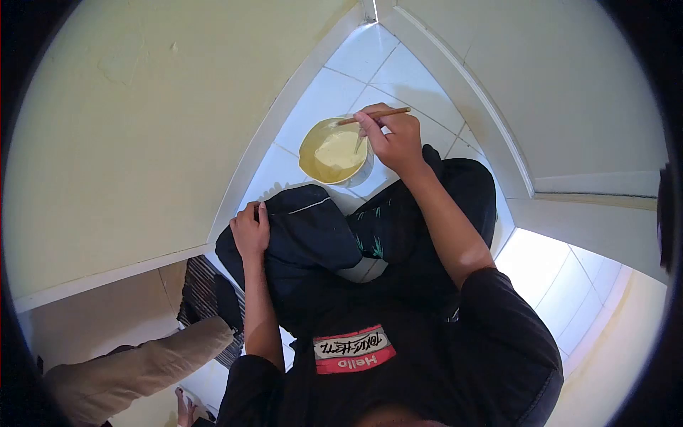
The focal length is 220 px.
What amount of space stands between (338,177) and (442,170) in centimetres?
26.1

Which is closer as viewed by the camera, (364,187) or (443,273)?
(443,273)

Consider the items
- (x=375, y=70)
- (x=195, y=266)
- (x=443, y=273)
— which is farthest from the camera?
(x=195, y=266)

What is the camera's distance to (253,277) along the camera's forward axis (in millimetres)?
449

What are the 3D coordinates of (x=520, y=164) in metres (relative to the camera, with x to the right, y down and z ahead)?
(0.410, -0.121, 0.355)

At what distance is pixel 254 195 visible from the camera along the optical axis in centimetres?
67.6

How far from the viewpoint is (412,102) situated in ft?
1.766

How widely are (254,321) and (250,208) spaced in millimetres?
259

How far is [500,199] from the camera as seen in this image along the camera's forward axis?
506 millimetres

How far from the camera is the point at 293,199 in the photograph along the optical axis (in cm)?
57.5

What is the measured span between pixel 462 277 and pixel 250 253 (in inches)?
17.33

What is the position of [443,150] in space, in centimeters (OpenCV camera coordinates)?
(28.7, -18.5, 53.2)

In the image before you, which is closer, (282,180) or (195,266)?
(282,180)

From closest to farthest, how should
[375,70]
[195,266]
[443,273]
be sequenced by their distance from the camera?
1. [443,273]
2. [375,70]
3. [195,266]

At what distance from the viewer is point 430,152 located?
0.403 meters

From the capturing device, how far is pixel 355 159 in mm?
543

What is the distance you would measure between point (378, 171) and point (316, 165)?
169 mm

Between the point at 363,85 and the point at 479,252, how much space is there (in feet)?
1.766

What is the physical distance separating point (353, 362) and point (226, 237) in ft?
1.463

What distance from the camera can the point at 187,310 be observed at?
2.730 feet

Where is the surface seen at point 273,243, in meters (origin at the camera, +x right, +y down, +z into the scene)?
(-0.153, 0.059, 0.492)

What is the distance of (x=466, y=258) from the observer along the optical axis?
1.085 ft

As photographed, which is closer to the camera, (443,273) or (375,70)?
(443,273)
